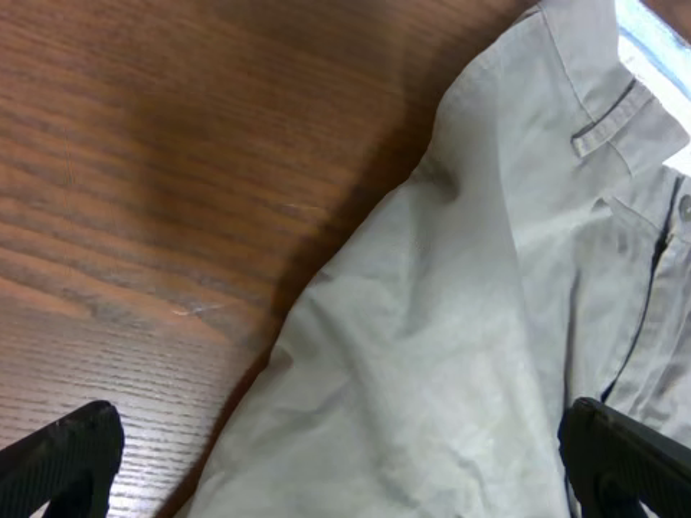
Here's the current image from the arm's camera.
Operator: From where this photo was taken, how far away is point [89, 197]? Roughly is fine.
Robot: 8 in
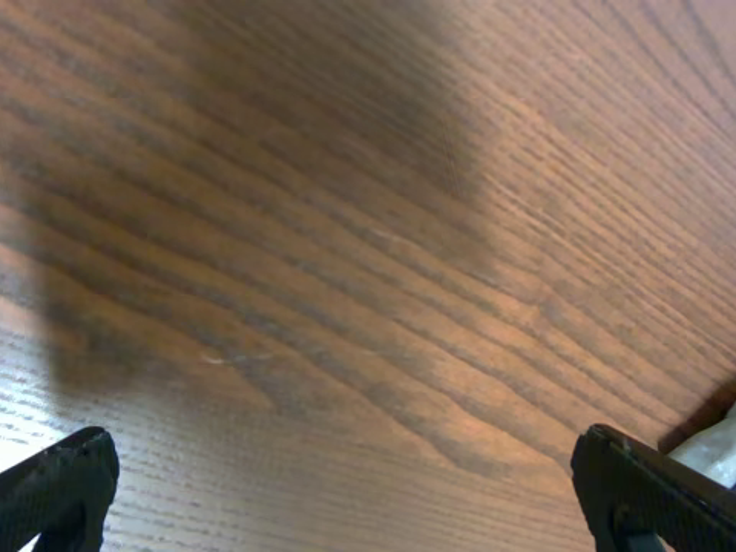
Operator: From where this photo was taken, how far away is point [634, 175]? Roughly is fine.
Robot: 9 in
